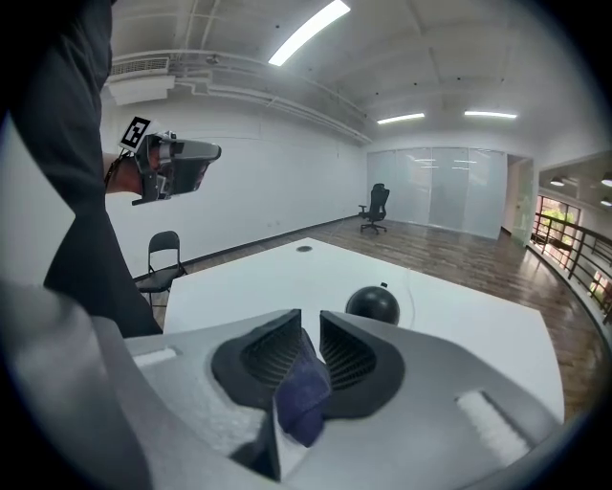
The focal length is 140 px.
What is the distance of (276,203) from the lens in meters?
2.963

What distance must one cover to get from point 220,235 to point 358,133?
428.6cm

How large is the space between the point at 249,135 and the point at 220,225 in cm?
175.4

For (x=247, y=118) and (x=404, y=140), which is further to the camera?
(x=404, y=140)

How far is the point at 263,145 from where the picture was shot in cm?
243.3

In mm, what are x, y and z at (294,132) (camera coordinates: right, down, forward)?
(-361, -2436, 2726)

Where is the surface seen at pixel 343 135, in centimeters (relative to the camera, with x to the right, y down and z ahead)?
(98.3, -316.9, 363.1)

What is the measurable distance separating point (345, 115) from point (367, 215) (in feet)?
10.101

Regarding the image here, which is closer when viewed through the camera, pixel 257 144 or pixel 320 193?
pixel 257 144

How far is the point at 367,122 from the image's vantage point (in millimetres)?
3598

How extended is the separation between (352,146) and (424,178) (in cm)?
234.8

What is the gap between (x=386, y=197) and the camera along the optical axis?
284.3cm

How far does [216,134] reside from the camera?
183.7 cm

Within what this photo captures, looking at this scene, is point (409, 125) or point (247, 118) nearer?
point (247, 118)

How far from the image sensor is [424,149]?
2976 mm

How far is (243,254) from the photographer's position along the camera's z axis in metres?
2.449

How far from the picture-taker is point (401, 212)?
400.4 cm
